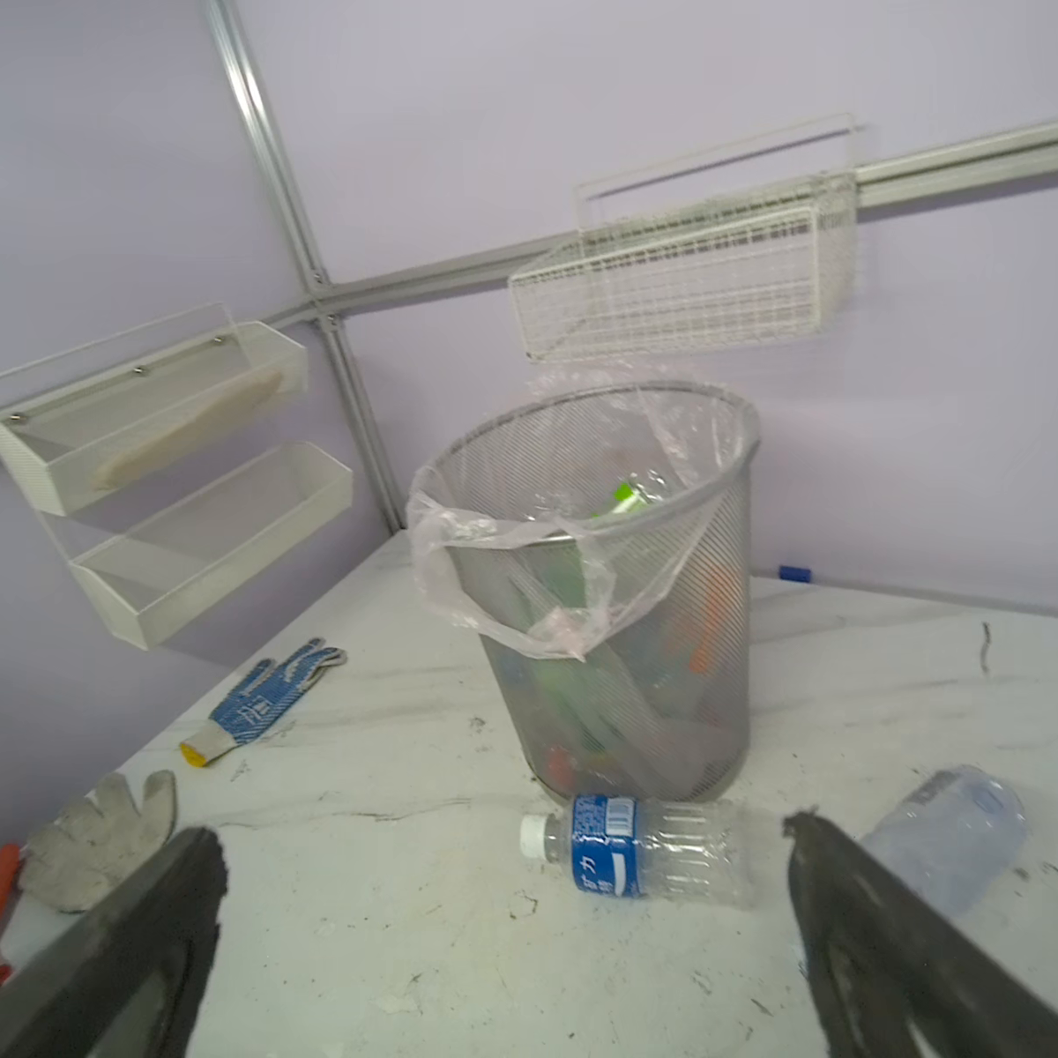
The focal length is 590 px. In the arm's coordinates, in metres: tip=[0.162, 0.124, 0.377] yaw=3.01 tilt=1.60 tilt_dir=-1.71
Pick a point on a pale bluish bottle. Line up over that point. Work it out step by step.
Pale bluish bottle: at (632, 846)
Where the gripper would land: below the picture
Gap right in the picture ≈ 0.020 m
Gap up in the picture ≈ 0.221 m
Picture right, in the arm's axes = (cos(yaw), sin(yaw)) = (cos(3.01), sin(3.01)) = (-0.991, 0.131)
Picture up, in the arm's axes = (-sin(yaw), cos(yaw)) = (-0.131, -0.991)
Move = gap right × picture right + gap up × picture up = 0.020 × (-0.991, 0.131) + 0.221 × (-0.131, -0.991) = (-0.049, -0.216) m
Target = tip + move = (0.162, 0.124) + (-0.049, -0.216) = (0.113, -0.092) m
Distance to move = √((-0.049)² + (-0.216)²) = 0.221 m
Lined up before moving (within 0.02 m)? 0.221 ≥ 0.02, so no
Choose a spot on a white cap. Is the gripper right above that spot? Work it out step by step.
White cap: at (532, 831)
Where the gripper would land: below the picture
Gap right in the picture ≈ -0.052 m
Gap up in the picture ≈ 0.254 m
Picture right, in the arm's axes = (cos(yaw), sin(yaw)) = (cos(3.01), sin(3.01)) = (-0.991, 0.131)
Picture up, in the arm's axes = (-sin(yaw), cos(yaw)) = (-0.131, -0.991)
Move = gap right × picture right + gap up × picture up = -0.052 × (-0.991, 0.131) + 0.254 × (-0.131, -0.991) = (0.018, -0.259) m
Target = tip + move = (0.162, 0.124) + (0.018, -0.259) = (0.180, -0.135) m
Distance to move = √(0.018² + (-0.259)²) = 0.260 m
Lined up (within 0.02 m)? 0.260 ≥ 0.02, so no
